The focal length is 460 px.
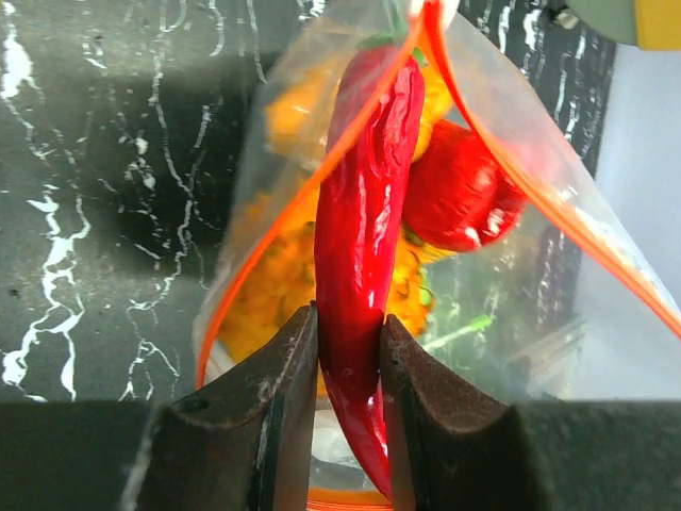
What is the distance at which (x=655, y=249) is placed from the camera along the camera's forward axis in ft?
2.240

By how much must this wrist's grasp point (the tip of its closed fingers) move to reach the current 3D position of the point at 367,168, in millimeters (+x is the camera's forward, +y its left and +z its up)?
(-25, -5, 43)

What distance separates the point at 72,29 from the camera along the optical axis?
0.801 ft

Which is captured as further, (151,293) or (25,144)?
(151,293)

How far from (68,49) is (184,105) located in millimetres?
66

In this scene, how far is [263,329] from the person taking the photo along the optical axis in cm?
21.6

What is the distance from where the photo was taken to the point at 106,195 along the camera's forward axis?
0.898 feet

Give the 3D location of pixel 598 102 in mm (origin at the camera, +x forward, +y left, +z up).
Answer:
(644, -370, 219)

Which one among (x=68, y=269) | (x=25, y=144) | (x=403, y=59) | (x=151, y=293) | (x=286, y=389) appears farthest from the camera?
(x=151, y=293)

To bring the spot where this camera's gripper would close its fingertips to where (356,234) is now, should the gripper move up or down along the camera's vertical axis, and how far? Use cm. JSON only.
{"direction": "up", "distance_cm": 2.6}

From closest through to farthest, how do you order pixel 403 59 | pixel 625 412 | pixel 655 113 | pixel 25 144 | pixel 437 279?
pixel 625 412 → pixel 403 59 → pixel 25 144 → pixel 437 279 → pixel 655 113

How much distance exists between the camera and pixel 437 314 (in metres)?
0.516

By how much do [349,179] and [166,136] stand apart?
0.203 meters

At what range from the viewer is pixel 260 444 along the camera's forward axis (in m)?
0.066

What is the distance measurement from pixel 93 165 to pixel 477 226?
215 mm

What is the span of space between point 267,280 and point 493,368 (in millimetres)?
505

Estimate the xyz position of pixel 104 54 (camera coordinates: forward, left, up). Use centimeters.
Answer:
(25.6, 12.9, 11.0)

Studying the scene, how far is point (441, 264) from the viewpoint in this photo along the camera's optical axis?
1.631 ft

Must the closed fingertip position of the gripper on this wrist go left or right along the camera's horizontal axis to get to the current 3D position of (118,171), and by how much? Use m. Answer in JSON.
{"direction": "left", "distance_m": 0.133}

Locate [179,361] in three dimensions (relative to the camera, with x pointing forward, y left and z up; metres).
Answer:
(0.330, 0.114, -0.075)

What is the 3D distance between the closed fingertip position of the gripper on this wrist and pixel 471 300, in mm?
437

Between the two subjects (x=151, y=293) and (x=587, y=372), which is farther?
(x=587, y=372)

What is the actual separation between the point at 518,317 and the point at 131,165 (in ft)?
1.802

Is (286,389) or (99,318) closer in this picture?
(286,389)

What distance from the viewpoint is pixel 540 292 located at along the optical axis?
0.670 meters

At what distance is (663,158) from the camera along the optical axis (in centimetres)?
65.2

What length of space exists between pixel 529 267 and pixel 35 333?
57.0 centimetres
